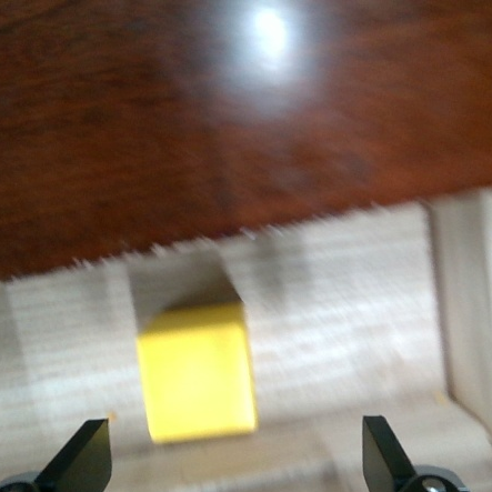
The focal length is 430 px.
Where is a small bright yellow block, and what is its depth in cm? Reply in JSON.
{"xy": [197, 372], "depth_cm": 19.3}
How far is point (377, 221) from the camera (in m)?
0.239
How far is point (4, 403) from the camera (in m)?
0.238
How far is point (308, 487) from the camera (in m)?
0.213
